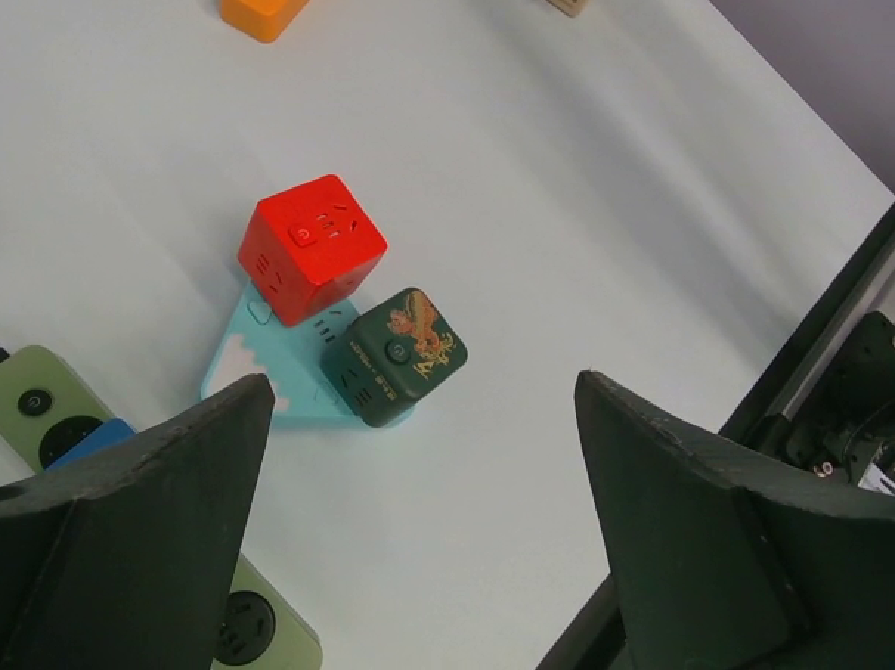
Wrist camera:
Operator: What direction should the gripper shift laterally to get closer to the dark green cube socket at pixel (400, 349)?
Robot: Left.
Operator: Relative to where the dark green cube socket at pixel (400, 349) is in the frame, is the red cube socket at pixel (312, 245) up or down?
Robot: Up.
Operator: Seen in this image, does the red cube socket at pixel (312, 245) lie left or right of the gripper?
Robot: Left.
